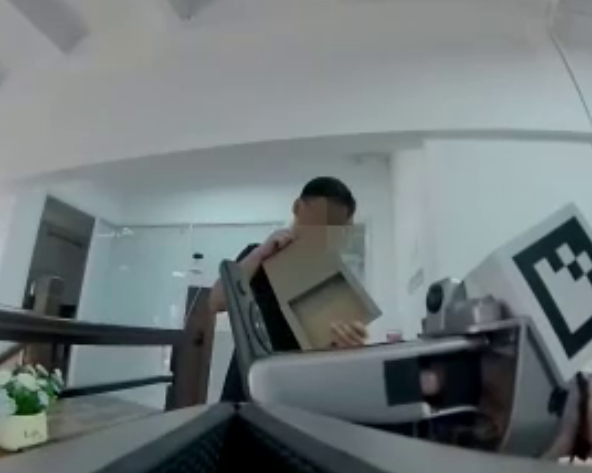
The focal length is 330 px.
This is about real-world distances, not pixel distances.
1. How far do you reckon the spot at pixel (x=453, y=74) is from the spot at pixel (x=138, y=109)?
~2.15 m
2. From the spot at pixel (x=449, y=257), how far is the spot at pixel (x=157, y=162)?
~1.91 m
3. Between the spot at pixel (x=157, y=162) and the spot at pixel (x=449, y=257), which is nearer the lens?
the spot at pixel (x=449, y=257)
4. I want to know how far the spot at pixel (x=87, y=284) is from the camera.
~3.58 m
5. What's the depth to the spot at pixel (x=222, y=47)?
~2.26 m
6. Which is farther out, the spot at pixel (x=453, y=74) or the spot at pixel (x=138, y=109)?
the spot at pixel (x=138, y=109)
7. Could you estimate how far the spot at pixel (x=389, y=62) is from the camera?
~1.95 m
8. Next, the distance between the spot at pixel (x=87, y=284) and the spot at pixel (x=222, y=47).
~3.18 m
